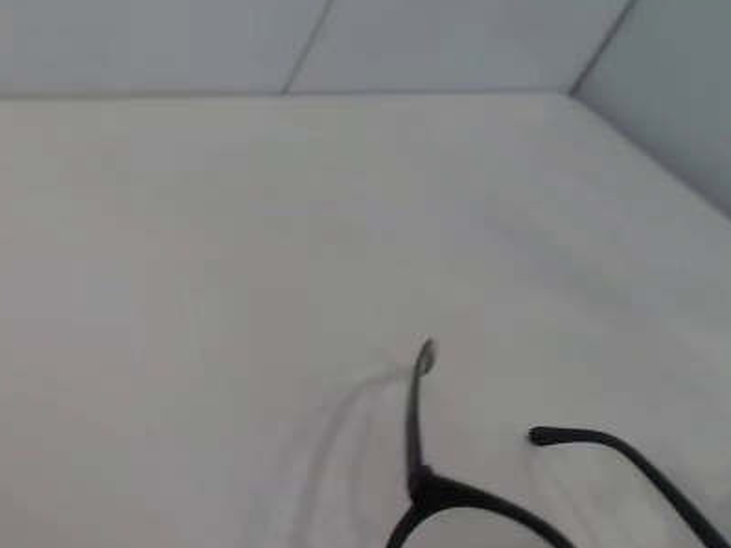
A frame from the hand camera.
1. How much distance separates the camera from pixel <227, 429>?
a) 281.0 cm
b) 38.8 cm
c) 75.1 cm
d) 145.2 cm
b)
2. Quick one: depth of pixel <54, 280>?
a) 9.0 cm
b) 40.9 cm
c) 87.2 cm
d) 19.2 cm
b)
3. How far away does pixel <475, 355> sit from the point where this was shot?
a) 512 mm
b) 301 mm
a)
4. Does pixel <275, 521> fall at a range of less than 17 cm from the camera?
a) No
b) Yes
a)
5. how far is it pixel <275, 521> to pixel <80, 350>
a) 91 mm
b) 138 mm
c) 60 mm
a)
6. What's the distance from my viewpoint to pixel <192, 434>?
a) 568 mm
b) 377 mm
b)
